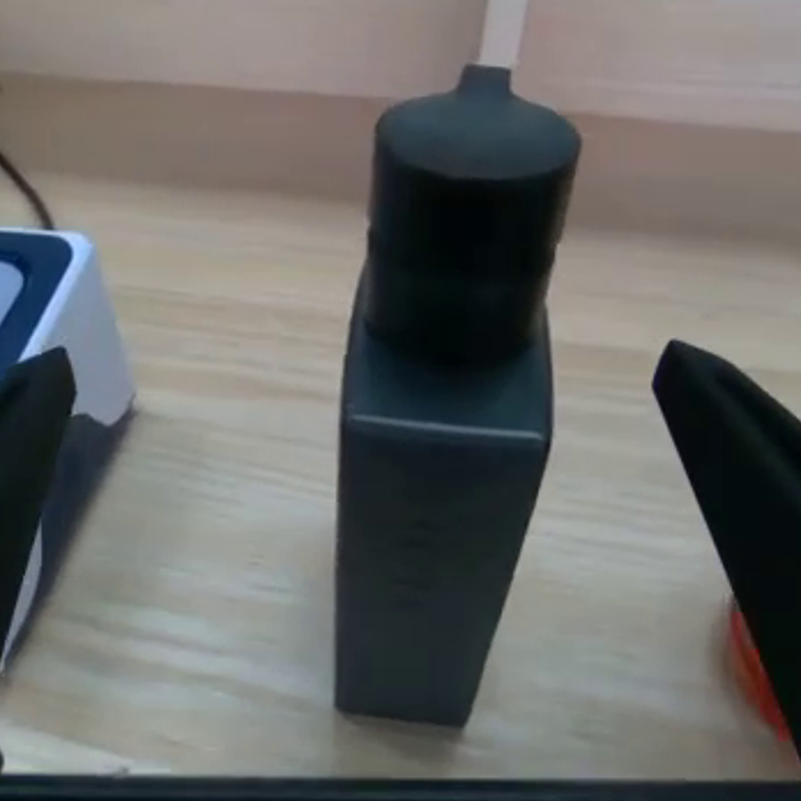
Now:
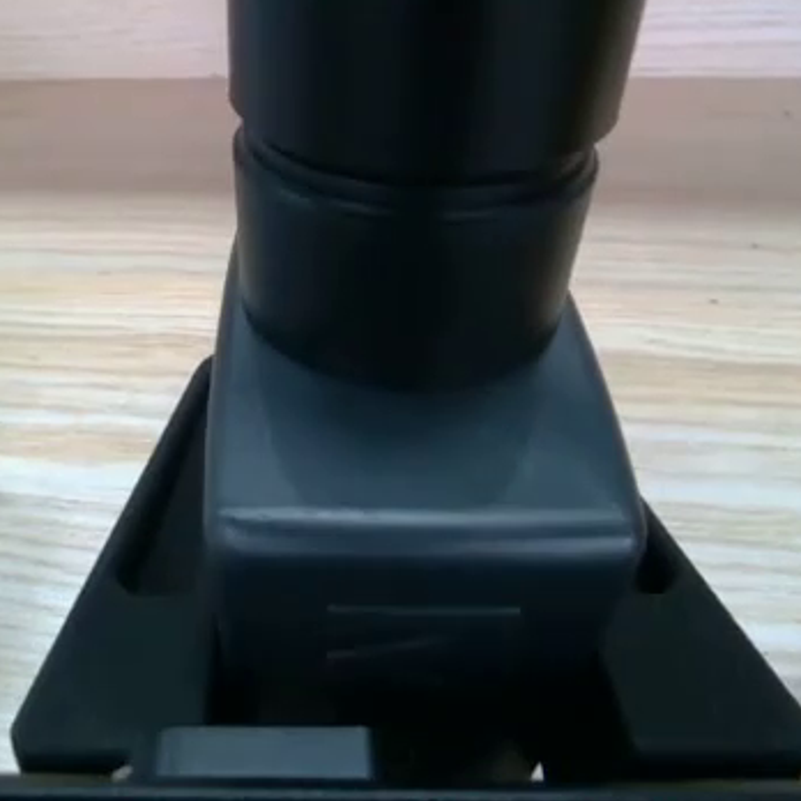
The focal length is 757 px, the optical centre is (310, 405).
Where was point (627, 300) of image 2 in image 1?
[633, 309]
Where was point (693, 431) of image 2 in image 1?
hidden
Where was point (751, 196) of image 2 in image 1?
[744, 234]
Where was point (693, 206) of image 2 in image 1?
[696, 238]
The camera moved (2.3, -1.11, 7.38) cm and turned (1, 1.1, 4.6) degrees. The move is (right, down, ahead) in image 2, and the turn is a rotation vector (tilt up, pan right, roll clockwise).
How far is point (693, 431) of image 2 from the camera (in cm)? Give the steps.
Match in image 1: hidden, so can't triangulate
Estimated depth ~ 20.6 cm
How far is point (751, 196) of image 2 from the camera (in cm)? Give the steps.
Match in image 1: (744, 234)
Lens distortion: small
Corrected for the turn = (744, 234) rotated by (-1, -1.1, -4.6) degrees = (709, 216)
Shift in x = 709 - 751 = -42 px
Pixels from centre = 709 - 310 = 399 px
Depth = (focal length * move right - pixels from centre * move ahead) / shift = (757 * 2.3 - 399 * 7.38) / (-42) = (1741.1 - 2944.62) / (-42) = -1203.52 / (-42) = 28.7 cm
